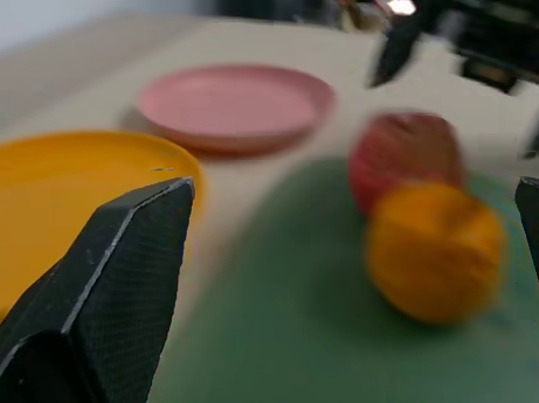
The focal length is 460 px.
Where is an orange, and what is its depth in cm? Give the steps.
Position in the image: (434, 240)
Edge pixels: (366, 239), (502, 267)
Size in the image = √((502 - 366)² + (267 - 239)²) = 139 px
True size ≈ 6.6 cm
Distance from the camera = focal length · true size / size in the image = 460 · 6.6 / 139 = 21.8 cm
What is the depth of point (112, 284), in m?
0.07
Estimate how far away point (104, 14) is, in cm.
81.0
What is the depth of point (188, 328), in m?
0.23
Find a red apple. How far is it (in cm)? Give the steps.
Position in the image: (406, 146)
Edge pixels: (348, 170), (456, 141)
Size in the image = √((456 - 348)² + (170 - 141)²) = 112 px
True size ≈ 6.8 cm
Distance from the camera = focal length · true size / size in the image = 460 · 6.8 / 112 = 27.9 cm
